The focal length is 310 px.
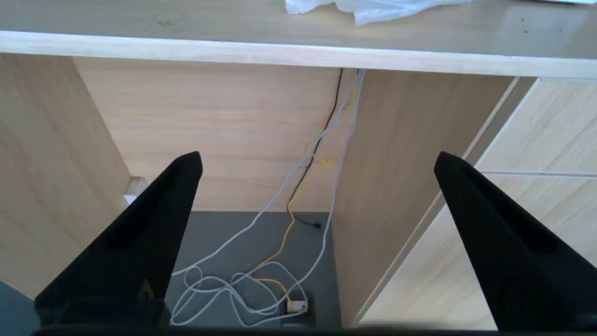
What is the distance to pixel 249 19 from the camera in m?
0.25

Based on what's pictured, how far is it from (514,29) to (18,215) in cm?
87.4

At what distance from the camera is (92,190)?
34.71 inches

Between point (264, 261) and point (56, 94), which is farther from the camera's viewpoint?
point (264, 261)

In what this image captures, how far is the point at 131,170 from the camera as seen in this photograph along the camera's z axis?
1.09 m

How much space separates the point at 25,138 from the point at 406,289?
0.86 m

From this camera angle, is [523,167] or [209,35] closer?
[209,35]

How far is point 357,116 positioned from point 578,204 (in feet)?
1.70

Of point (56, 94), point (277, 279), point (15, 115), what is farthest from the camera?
point (277, 279)

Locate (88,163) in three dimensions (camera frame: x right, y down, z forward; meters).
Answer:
(-0.583, -0.031, 0.861)

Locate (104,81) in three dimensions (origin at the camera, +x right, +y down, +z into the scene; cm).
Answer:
(-52.5, -25.2, 83.7)

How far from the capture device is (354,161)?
2.924ft

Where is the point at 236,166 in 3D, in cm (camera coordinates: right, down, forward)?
(-21.3, -2.8, 107.6)

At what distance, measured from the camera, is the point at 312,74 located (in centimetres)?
82.4

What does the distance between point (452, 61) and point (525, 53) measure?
0.204ft

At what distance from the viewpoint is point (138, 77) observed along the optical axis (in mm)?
831

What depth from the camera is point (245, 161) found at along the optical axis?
3.467 feet

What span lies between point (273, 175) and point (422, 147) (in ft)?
2.25

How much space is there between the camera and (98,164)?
2.971ft

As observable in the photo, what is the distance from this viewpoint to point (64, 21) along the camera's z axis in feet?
0.73

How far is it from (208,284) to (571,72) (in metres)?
1.10

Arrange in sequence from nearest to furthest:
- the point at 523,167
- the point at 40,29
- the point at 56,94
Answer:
the point at 40,29 → the point at 523,167 → the point at 56,94

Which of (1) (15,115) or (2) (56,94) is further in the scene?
(2) (56,94)
